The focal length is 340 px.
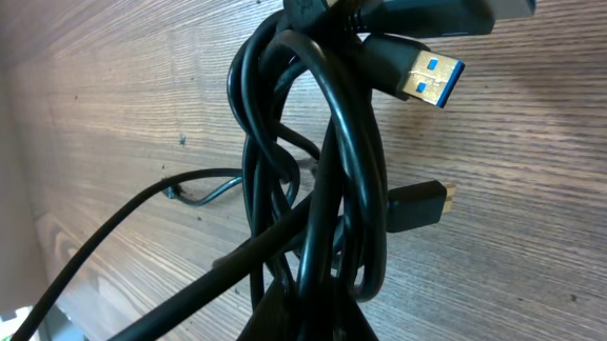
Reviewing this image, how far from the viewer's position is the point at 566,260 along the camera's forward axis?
0.14 m

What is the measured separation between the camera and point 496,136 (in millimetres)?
150

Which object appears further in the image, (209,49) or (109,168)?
(109,168)

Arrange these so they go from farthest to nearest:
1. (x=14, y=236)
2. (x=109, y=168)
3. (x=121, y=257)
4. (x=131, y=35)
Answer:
(x=14, y=236), (x=121, y=257), (x=109, y=168), (x=131, y=35)

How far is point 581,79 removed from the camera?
0.418 ft

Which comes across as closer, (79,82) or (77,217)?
(79,82)

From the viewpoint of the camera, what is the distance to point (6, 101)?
0.70m

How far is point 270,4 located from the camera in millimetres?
219

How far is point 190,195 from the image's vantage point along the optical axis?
12.69 inches

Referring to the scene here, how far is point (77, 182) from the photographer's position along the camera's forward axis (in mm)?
525

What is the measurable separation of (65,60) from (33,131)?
0.826ft

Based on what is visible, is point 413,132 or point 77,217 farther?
point 77,217

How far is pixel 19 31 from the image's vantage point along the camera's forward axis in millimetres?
569

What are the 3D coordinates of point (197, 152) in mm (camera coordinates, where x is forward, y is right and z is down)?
(302, -93, -16)

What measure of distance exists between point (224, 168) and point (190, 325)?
20.7 centimetres

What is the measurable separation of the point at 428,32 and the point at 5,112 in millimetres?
884

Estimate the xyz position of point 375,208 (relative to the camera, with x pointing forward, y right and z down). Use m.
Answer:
(0.086, 0.018, 0.010)

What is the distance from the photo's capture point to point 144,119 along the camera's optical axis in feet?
1.16

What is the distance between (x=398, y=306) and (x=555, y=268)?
0.09m

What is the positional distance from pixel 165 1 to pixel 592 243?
332 mm

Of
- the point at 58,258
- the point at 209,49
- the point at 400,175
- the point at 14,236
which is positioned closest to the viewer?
the point at 400,175

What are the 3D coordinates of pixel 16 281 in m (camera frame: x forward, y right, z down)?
(0.747, -0.619, 0.240)

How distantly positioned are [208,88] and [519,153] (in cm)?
22.2
